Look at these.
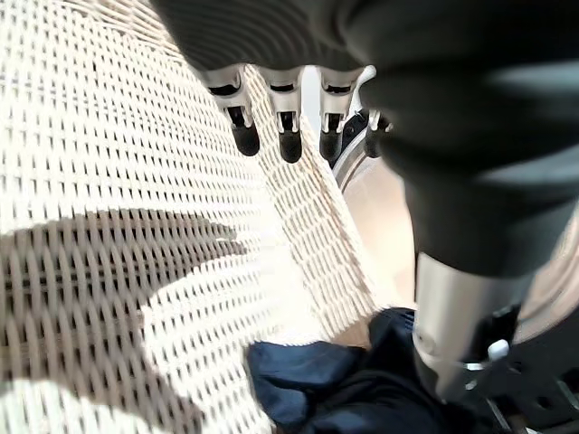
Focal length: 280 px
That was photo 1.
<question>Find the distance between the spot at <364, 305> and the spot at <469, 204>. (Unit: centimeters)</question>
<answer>20.1cm</answer>
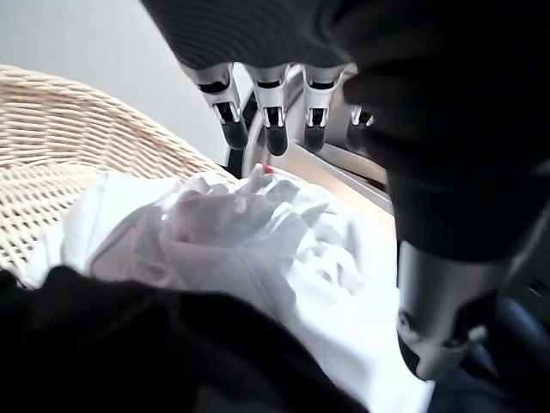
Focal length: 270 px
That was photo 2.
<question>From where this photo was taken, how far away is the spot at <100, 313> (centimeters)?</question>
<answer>10.1cm</answer>
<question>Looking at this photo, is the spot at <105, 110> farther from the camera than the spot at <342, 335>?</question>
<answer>Yes</answer>
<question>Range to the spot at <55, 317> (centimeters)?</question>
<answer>9.4cm</answer>
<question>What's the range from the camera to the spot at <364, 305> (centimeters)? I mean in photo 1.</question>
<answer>24.0cm</answer>
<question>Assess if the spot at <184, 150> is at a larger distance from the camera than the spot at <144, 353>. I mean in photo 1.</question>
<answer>Yes</answer>
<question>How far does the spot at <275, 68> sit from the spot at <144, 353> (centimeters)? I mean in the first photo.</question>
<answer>13.4cm</answer>
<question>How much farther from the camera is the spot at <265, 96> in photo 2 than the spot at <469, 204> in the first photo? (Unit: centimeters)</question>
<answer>10.5cm</answer>
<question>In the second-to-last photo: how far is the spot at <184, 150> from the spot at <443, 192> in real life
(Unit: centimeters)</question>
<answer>20.7cm</answer>
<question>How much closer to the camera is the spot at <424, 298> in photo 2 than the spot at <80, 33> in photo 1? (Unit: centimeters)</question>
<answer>9.9cm</answer>
